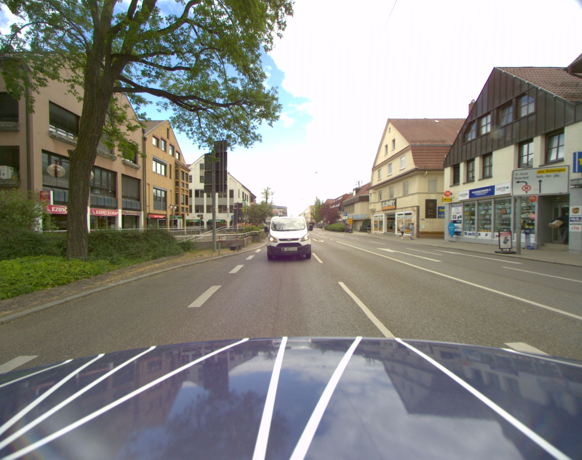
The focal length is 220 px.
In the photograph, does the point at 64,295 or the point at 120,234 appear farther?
the point at 120,234

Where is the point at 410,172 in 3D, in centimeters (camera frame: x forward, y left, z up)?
(2377, -1271, 611)

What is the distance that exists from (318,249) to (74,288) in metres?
11.6

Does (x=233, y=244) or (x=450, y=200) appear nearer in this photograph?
(x=233, y=244)

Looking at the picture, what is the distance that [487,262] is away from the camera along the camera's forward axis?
9.55 meters

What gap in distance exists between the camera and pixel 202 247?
42.8 ft

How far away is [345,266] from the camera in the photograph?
862 centimetres

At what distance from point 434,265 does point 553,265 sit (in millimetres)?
4823

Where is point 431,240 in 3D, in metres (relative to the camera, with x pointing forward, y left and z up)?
(20.59, -12.89, -1.00)

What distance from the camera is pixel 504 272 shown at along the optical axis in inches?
293

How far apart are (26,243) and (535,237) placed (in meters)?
23.5

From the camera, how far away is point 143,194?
2299 cm

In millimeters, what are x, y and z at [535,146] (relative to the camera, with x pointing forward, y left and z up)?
(12430, -13451, 4588)

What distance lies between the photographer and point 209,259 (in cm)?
1061

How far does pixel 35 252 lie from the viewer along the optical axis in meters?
7.54

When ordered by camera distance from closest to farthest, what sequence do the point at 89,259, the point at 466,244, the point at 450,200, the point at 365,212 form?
1. the point at 89,259
2. the point at 466,244
3. the point at 450,200
4. the point at 365,212

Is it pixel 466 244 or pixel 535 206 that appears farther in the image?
pixel 466 244

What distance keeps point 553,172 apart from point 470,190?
23.3ft

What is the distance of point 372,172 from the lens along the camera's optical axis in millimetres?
34449

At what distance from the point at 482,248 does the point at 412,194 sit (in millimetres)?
11136

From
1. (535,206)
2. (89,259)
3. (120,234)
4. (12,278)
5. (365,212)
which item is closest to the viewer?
(12,278)

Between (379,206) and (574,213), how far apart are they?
22.0 metres

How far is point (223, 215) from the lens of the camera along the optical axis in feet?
158
